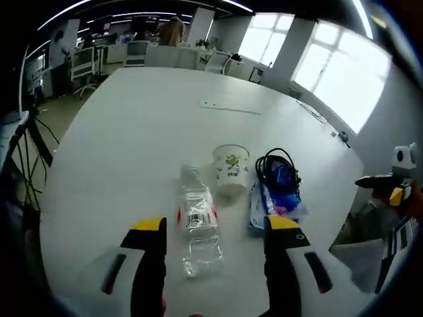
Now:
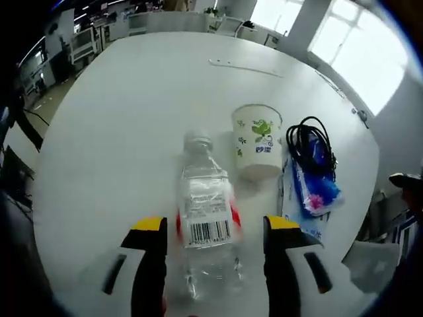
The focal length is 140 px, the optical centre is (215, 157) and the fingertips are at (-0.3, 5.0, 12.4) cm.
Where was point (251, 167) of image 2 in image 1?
[225, 186]
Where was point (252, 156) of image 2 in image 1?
[225, 179]
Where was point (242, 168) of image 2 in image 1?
[219, 187]
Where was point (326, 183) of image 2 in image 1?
[290, 197]
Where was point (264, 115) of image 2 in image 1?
[234, 152]
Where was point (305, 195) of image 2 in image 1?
[270, 206]
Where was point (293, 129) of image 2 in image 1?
[261, 160]
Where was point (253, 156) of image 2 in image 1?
[226, 179]
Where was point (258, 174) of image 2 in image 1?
[230, 191]
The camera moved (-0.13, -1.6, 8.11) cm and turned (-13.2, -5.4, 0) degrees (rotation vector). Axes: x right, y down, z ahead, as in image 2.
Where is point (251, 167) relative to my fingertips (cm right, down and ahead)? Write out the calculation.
Same point in image 1: (225, 186)
Lens distortion: too large to triangulate
Estimated depth ≈ 14.2 cm
Right of the camera = (x - centre x) · depth / focal length = (251 - 215) · 14.2 / 140 = 3.7 cm
Down from the camera = (y - centre y) · depth / focal length = (167 - 157) · 14.2 / 140 = 1.0 cm
Offset = (right, down, depth) - fingertips = (3.7, 1.0, 14.2) - (-0.3, 5.0, 12.4) = (4.0, -4.0, 1.8) cm
Would closing now pinch that exact spot? no
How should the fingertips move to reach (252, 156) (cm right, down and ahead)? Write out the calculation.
Same point in image 1: (225, 179)
Lens distortion: small
Without the rotation = (225, 179) rotated by (13.2, 5.4, 0) degrees = (238, 147)
Shift in x = 238 - 252 = -14 px
Pixels from centre = 238 - 215 = 23 px
Depth = (focal length · move right - pixels from centre · move ahead) / shift = (140 · (-0.13) - 23 · 8.11) / (-14) = (-18.2 - 186.53) / (-14) = -204.73 / (-14) = 14.6 cm
Right of the camera = (x - centre x) · depth / focal length = (252 - 215) · 14.6 / 140 = 3.9 cm
Down from the camera = (y - centre y) · depth / focal length = (156 - 157) · 14.6 / 140 = -0.1 cm
Offset = (right, down, depth) - fingertips = (3.9, -0.1, 14.6) - (-0.3, 5.0, 12.4) = (4.2, -5.1, 2.2) cm
Would closing now pinch that exact spot? no
